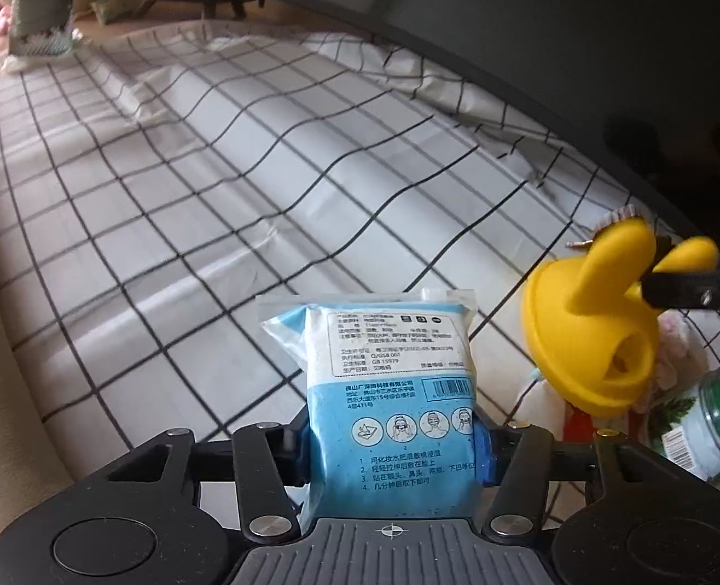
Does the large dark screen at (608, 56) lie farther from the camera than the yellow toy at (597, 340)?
Yes.
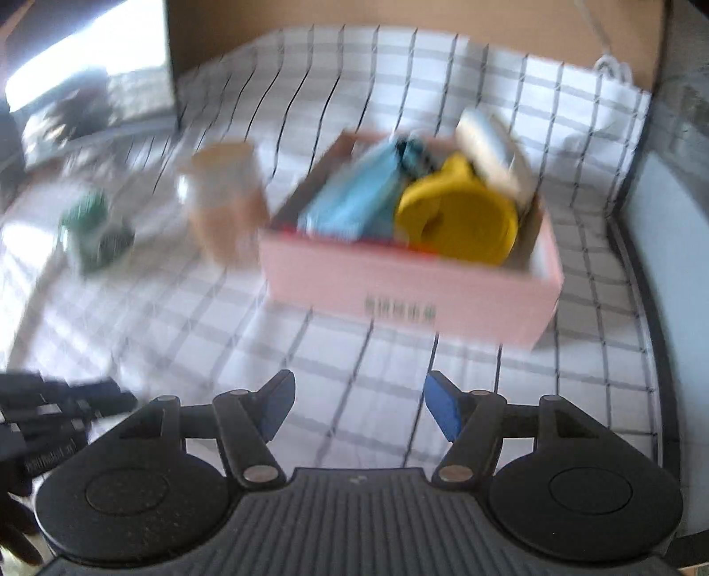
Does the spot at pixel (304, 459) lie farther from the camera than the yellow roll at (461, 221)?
No.
